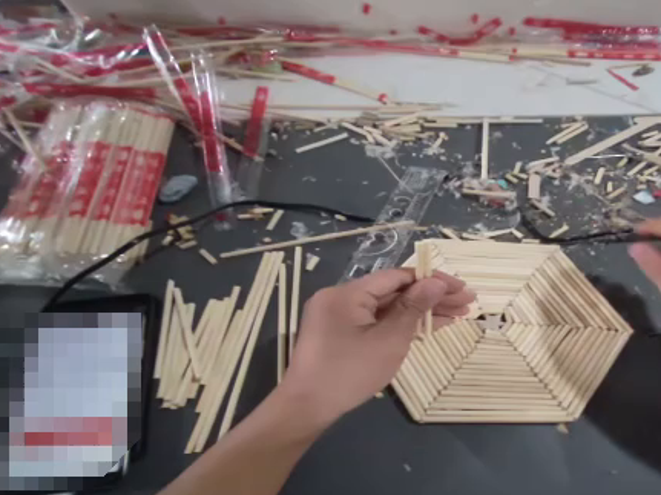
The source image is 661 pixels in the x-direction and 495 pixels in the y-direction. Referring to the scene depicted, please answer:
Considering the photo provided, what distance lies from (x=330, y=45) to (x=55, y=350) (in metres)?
0.506

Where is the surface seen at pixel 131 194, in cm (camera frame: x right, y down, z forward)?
(-14.4, -4.8, 44.3)

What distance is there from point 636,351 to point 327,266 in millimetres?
243

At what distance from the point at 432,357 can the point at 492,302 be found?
0.069 metres

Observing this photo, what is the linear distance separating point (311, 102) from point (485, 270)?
28.0 centimetres

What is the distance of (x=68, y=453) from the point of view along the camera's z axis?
292 millimetres

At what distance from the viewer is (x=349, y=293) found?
0.893 feet

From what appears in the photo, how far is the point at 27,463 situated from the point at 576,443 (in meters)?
0.320

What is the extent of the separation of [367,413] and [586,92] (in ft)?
1.433

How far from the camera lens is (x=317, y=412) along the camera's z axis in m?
0.248

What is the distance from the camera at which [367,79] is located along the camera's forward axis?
0.516 meters

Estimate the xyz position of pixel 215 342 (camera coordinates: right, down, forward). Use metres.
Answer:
(-0.076, 0.089, 0.358)

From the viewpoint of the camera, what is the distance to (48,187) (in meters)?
0.448

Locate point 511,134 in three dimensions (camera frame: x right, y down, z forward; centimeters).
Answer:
(16.7, -13.6, 44.7)

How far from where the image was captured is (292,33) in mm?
542

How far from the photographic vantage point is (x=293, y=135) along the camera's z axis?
1.601 ft

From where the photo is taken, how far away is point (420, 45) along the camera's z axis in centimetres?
52.8

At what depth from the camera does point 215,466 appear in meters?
0.239
